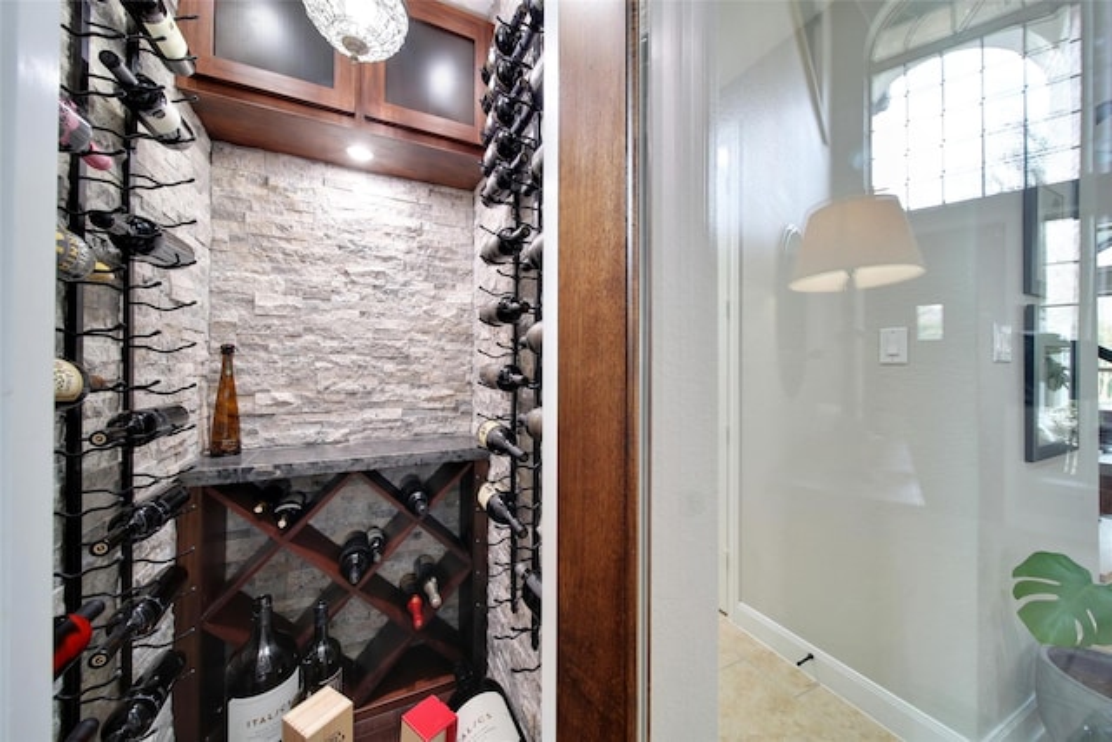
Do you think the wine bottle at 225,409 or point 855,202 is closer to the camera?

point 855,202

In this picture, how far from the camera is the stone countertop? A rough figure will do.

50 in

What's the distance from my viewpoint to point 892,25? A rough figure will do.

38 in

